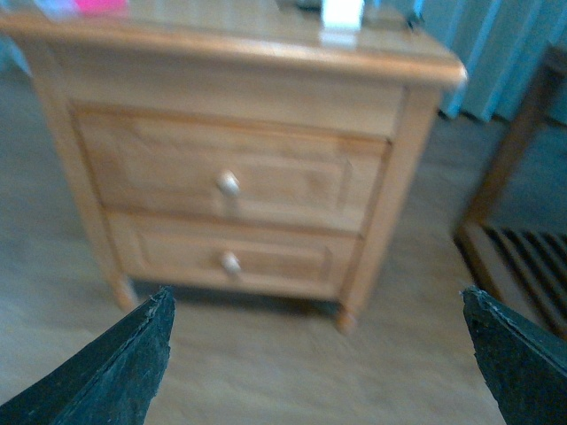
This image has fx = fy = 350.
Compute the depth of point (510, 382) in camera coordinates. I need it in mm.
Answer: About 82 millimeters from the camera.
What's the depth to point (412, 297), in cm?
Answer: The camera is 75.4 centimeters from point (412, 297).
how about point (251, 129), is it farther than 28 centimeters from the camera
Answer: Yep
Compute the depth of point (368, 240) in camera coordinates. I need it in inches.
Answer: 19.7 inches or so.
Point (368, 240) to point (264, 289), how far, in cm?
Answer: Close to 19.9 centimeters.
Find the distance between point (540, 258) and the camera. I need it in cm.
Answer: Point (540, 258) sits about 82.1 centimeters away.
